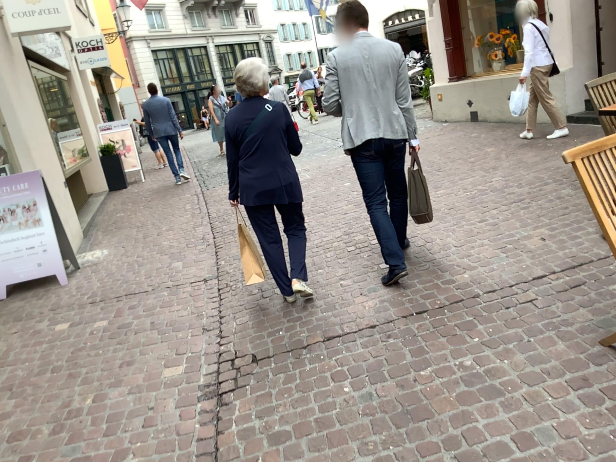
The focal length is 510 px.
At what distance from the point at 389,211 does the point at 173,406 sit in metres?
1.78

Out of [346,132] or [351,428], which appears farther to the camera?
[346,132]

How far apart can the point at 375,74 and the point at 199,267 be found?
245cm

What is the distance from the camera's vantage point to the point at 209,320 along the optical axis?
3570 millimetres

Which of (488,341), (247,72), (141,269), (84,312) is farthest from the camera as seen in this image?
(141,269)

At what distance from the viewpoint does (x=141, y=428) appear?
98.3 inches

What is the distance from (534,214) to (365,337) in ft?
6.27

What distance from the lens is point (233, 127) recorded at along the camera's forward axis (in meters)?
3.18

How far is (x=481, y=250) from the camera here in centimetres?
351

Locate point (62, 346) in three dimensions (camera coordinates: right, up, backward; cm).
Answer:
(-167, -80, -354)

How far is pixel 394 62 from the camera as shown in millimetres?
3209

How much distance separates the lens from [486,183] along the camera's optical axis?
4930 millimetres

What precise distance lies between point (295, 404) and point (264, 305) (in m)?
1.21

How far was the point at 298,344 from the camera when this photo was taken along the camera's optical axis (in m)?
2.95

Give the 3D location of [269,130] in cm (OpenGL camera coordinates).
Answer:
(-20, 61, -308)

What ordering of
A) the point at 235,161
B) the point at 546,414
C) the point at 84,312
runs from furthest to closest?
the point at 84,312 → the point at 235,161 → the point at 546,414

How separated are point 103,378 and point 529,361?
2343mm

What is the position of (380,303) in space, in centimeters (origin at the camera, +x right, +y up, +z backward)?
(48, -45, -317)

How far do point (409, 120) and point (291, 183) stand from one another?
89cm

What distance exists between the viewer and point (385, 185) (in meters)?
3.36

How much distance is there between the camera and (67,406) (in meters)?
2.79

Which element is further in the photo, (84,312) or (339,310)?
(84,312)

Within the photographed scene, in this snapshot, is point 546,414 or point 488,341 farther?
point 488,341
